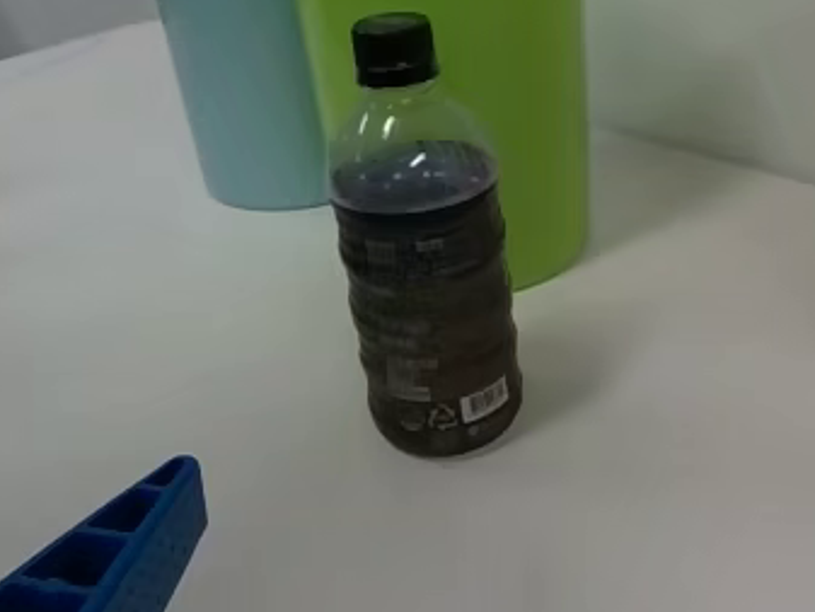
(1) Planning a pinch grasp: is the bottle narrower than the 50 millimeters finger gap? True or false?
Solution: False
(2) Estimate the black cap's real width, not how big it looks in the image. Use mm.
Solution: About 29 millimeters
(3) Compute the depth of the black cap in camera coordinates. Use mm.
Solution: About 346 millimeters
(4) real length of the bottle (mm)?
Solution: About 185 millimeters
